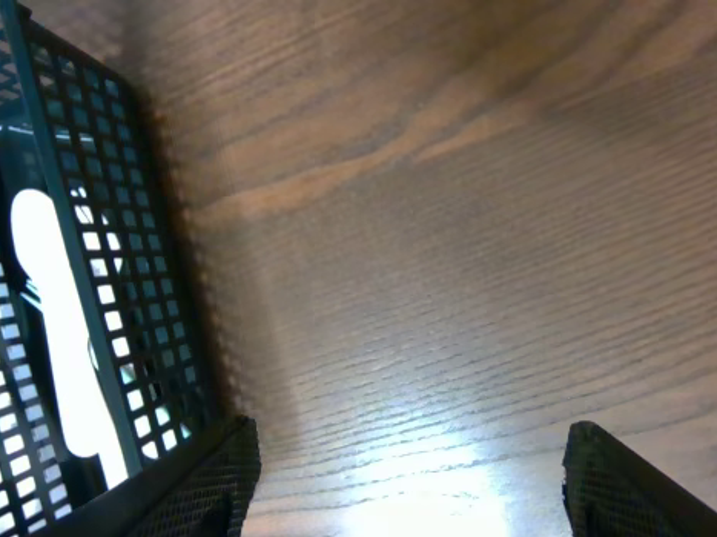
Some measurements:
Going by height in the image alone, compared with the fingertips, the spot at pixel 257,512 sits lower.
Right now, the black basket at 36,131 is 20.9 centimeters from the gripper tips.
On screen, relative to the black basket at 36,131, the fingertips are lower.
